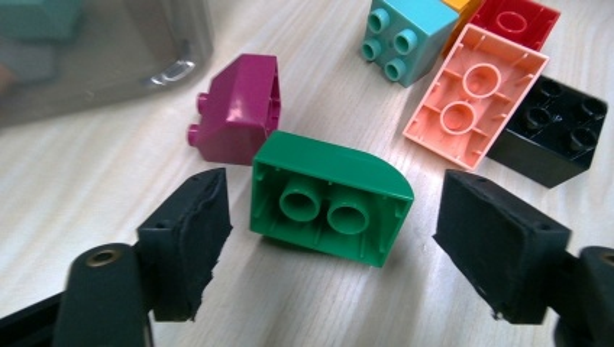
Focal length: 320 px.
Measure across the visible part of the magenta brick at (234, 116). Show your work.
Physical size ≈ 4.3 cm
Endpoints: (228, 162), (243, 53)
Size in pixels = √((243 - 228)² + (162 - 53)²) = 110 px
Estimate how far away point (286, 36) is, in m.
0.164
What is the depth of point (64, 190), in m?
0.128
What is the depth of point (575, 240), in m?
0.121
